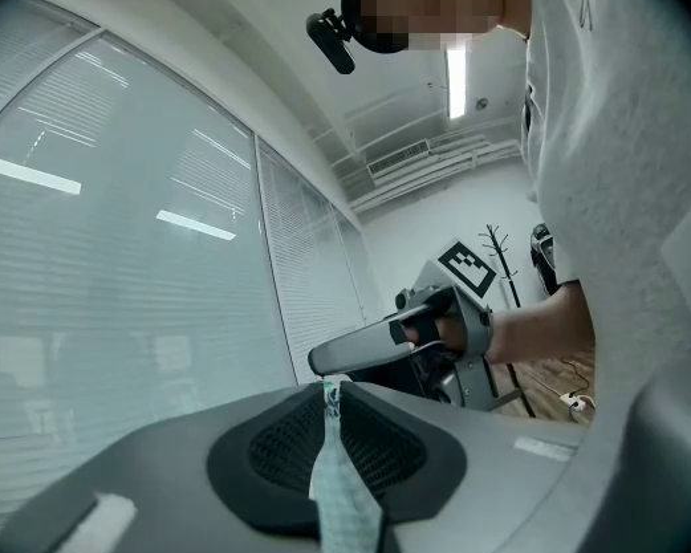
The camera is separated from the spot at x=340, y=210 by 2.35 m.
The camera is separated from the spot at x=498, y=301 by 2.36 m.
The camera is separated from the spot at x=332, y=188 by 2.36 m.
